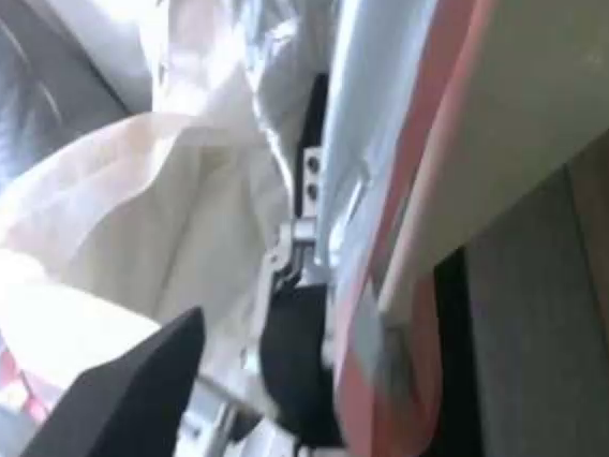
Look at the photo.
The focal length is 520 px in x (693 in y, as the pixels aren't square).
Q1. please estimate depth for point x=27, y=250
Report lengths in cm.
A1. 37.5 cm

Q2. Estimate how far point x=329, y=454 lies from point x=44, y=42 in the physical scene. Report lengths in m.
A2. 0.620 m

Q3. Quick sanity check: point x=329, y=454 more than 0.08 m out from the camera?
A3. yes

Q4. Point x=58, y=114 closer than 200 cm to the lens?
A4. yes

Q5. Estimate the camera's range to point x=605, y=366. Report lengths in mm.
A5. 572 mm

